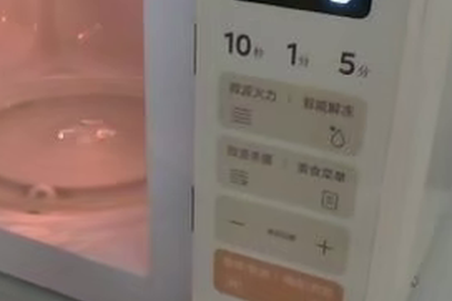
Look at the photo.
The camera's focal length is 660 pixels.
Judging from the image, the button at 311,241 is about 60mm long.
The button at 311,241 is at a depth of 274mm.
